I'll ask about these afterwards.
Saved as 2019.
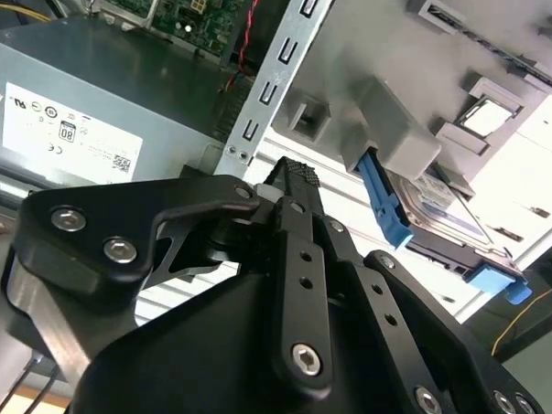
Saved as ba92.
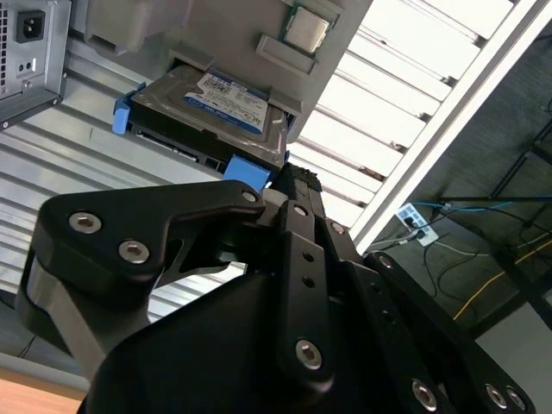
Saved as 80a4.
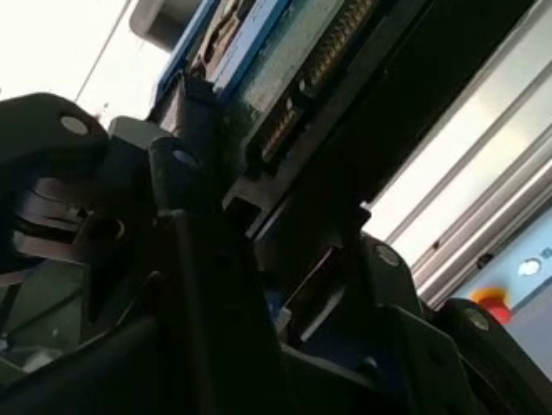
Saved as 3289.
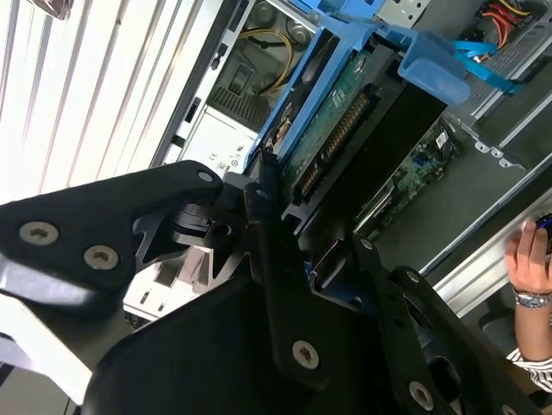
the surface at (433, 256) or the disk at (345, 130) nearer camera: the disk at (345, 130)
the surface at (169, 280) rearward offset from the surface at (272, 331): 0.561 meters
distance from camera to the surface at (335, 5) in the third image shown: 0.118 meters
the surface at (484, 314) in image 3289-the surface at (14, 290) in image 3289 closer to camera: the surface at (14, 290) in image 3289
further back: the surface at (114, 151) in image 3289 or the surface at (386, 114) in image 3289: the surface at (114, 151) in image 3289
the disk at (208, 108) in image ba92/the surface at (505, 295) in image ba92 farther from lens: the surface at (505, 295) in image ba92
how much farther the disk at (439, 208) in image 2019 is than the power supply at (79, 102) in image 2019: 0.087 meters
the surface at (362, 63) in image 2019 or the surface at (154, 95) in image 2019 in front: the surface at (154, 95) in image 2019
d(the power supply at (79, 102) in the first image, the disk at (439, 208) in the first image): 0.260 meters
